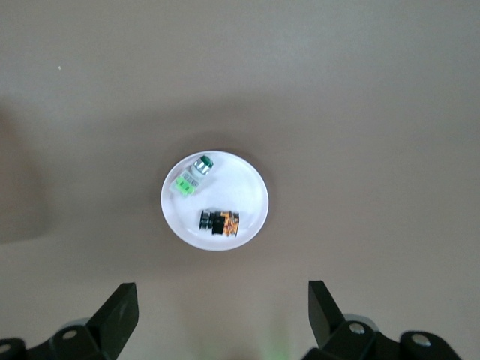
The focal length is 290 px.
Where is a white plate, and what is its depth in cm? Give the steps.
Position in the image: (234, 187)
Endpoints: (177, 163), (252, 238)
Size in pixels = sqrt((252 - 177)^2 + (238 - 163)^2) = 106 px
True size: about 18.6 cm
Distance = focal length * true size / size in pixels = 290 * 18.6 / 106 = 50.9 cm
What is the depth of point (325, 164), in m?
0.488
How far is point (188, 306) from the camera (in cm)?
59.7
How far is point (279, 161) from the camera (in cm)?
48.8
